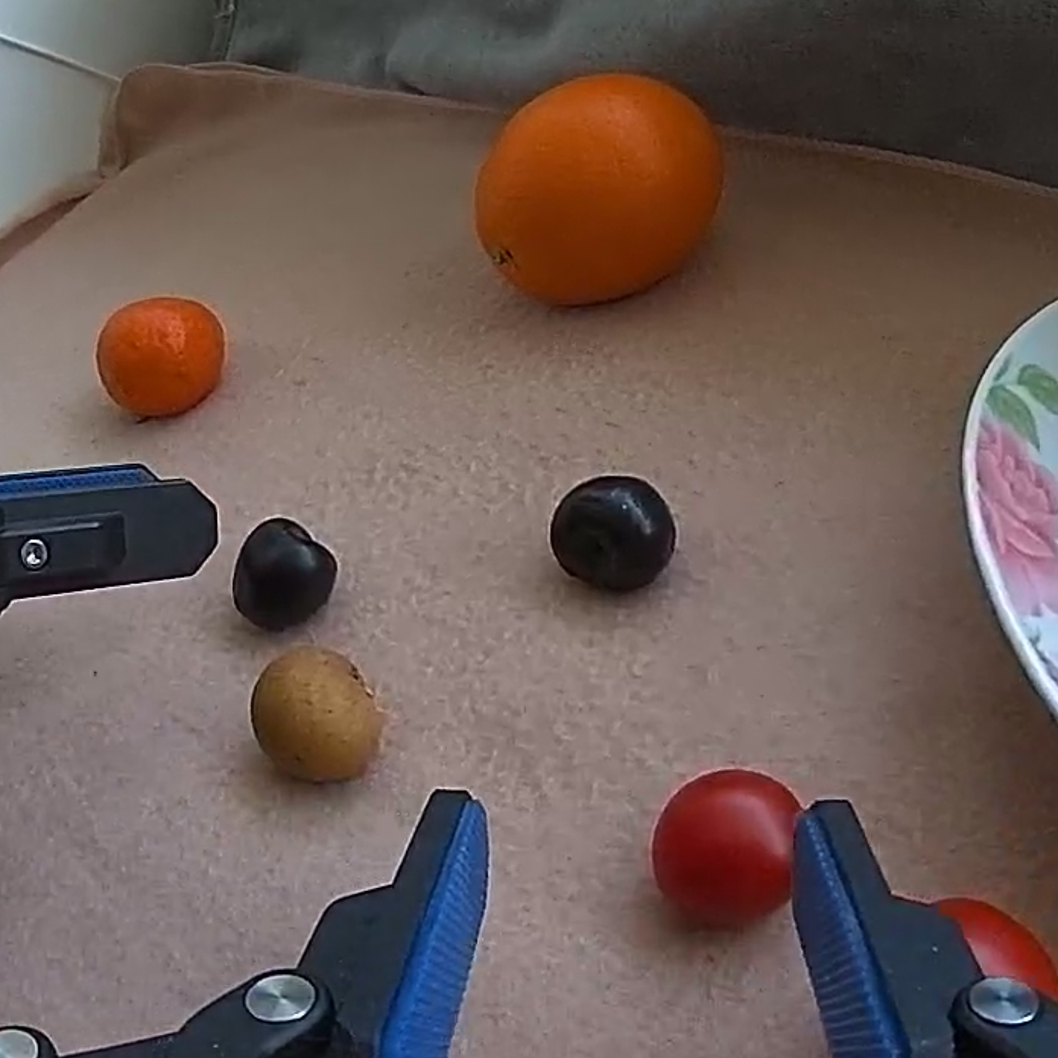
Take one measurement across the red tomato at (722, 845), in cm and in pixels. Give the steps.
True size ≈ 2.5 cm
Edges: (713, 927), (732, 770)
Size in the image = √((732 - 713)² + (927 - 770)²) = 158 px
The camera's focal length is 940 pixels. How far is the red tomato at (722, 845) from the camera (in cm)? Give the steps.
Distance = focal length · true size / size in the image = 940 · 2.5 / 158 = 14.9 cm
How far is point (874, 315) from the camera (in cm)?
24.1
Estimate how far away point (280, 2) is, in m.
0.372
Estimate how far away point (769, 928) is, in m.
0.144
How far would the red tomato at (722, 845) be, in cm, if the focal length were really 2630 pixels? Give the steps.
Distance = focal length · true size / size in the image = 2630 · 2.5 / 158 = 41.6 cm
